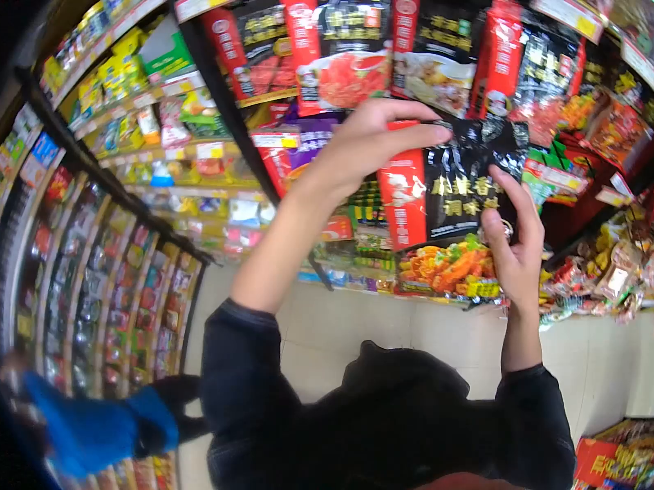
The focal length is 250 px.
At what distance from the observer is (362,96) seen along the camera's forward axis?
13.77 inches

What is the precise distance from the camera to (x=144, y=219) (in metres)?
1.278

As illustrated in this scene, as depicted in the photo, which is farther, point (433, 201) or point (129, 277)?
point (129, 277)

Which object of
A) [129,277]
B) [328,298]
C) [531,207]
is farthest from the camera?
[328,298]

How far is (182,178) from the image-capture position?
2.421ft

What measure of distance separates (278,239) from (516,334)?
344 millimetres

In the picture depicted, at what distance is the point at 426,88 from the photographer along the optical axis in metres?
0.321

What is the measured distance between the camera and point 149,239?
1.278 meters

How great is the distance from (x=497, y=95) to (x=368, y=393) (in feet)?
1.728

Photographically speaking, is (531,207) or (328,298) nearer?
(531,207)

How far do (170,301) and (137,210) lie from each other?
0.667 meters

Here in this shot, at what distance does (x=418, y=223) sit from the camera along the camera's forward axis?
247mm

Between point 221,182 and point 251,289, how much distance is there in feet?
1.728

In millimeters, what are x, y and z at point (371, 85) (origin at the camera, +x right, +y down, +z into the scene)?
(63, -251, 333)

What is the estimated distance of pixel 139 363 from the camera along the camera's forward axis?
1079 mm

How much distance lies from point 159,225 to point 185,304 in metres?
0.615

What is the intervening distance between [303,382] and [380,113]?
1.165m

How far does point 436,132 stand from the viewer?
18.9cm

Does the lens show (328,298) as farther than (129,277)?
Yes

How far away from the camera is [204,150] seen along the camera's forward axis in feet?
1.797

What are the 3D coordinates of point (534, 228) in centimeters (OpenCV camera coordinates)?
(19.8, -1.6, 18.0)

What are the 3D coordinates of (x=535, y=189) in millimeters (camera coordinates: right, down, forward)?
(487, -131, 430)

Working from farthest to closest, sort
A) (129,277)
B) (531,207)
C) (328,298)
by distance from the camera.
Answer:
1. (328,298)
2. (129,277)
3. (531,207)
